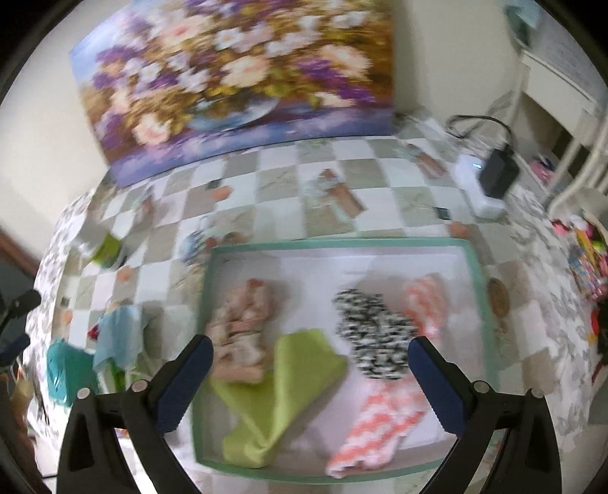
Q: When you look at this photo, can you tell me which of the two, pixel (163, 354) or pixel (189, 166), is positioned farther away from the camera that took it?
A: Between pixel (163, 354) and pixel (189, 166), the greater distance from the camera belongs to pixel (189, 166).
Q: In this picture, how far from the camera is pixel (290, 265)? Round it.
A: Pixel (290, 265) appears at a camera distance of 0.26 m.
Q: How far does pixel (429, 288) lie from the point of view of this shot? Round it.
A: The range from the camera to pixel (429, 288) is 0.21 m.
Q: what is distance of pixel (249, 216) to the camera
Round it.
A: In this image, the depth of pixel (249, 216) is roughly 0.30 m.
